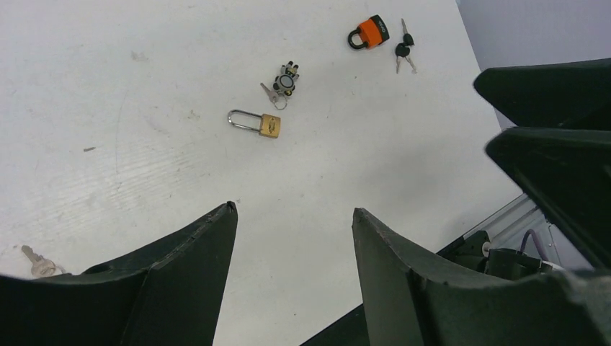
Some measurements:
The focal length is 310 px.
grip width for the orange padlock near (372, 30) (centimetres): 4.2
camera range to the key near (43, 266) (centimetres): 33.4
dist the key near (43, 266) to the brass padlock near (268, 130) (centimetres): 30.4
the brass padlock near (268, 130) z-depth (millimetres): 443
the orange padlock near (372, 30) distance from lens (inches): 20.4
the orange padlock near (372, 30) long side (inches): 2.8
